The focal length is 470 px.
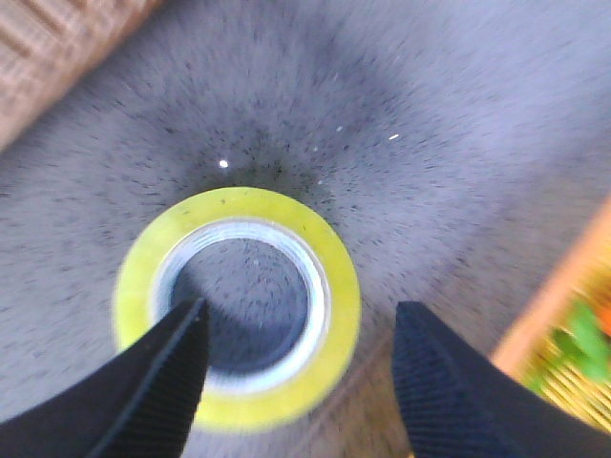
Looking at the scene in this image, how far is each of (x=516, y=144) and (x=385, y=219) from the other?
9.6cm

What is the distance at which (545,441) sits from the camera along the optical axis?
61 millimetres

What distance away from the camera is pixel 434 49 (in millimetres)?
290

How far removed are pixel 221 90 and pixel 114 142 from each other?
6.5cm

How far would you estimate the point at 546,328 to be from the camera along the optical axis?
23.6cm

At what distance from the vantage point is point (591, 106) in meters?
0.300

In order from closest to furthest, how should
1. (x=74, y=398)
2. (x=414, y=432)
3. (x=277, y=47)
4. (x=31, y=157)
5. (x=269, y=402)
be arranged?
(x=74, y=398) → (x=414, y=432) → (x=269, y=402) → (x=31, y=157) → (x=277, y=47)

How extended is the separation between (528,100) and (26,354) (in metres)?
0.319

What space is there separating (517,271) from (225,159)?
18.2cm

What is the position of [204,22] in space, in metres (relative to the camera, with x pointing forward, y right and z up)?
(0.269, -0.055, 0.111)

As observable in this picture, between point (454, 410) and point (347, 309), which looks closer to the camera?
point (454, 410)

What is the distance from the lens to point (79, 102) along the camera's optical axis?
9.96 inches

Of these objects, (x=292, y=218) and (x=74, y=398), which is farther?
(x=292, y=218)

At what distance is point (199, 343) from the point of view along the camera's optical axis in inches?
4.09

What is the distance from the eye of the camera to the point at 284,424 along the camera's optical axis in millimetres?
254

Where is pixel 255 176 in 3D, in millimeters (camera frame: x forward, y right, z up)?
(266, -27, 23)

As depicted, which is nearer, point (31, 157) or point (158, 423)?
point (158, 423)

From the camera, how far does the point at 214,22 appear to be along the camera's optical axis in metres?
0.270

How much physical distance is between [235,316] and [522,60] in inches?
9.27

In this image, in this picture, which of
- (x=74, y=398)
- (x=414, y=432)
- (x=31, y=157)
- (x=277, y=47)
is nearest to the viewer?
(x=74, y=398)

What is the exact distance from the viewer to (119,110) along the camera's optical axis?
256mm

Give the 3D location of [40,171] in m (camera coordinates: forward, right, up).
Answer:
(0.248, -0.137, 0.024)
